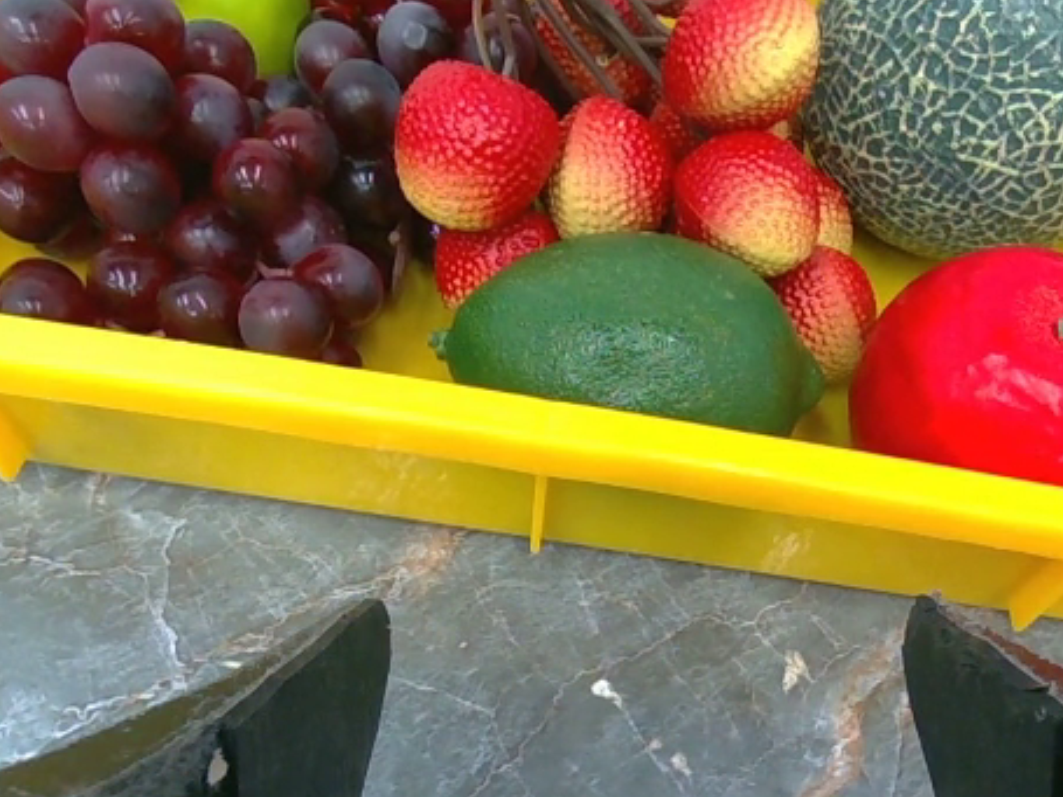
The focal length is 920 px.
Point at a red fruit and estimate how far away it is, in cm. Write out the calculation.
Location: (477, 134)
Edges: (400, 114), (542, 185)
Span in the image = √((542 - 400)² + (185 - 114)²) = 159 px
Actual span ≈ 3.6 cm
Distance from the camera = focal length · actual span / span in the image = 920 · 3.6 / 159 = 20.8 cm
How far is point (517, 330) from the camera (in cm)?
20.3
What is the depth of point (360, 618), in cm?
14.0
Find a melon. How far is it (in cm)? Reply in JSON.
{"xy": [1001, 94], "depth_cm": 23.0}
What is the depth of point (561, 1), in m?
0.236
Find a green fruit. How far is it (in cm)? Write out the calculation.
Location: (657, 326)
Edges: (471, 294), (805, 348)
Span in the image = √((805 - 471)² + (348 - 294)²) = 338 px
Actual span ≈ 7.9 cm
Distance from the camera = focal length · actual span / span in the image = 920 · 7.9 / 338 = 21.5 cm
